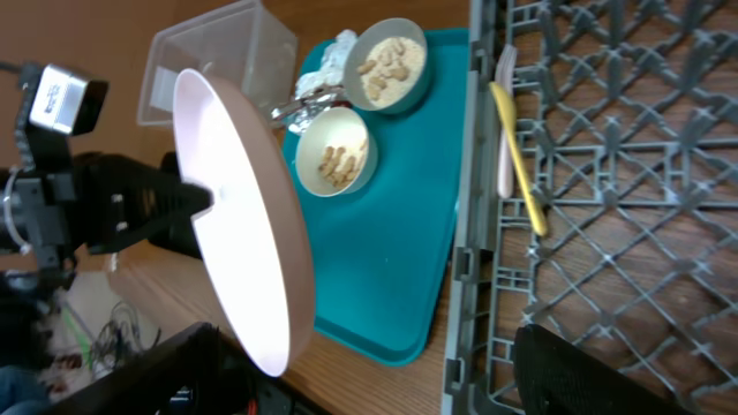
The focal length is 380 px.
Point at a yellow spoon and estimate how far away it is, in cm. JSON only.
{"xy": [505, 107], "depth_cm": 35.9}
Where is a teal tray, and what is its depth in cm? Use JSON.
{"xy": [381, 229], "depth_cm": 48.4}
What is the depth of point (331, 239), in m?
0.53
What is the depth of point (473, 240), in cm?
33.8
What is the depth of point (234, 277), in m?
0.28
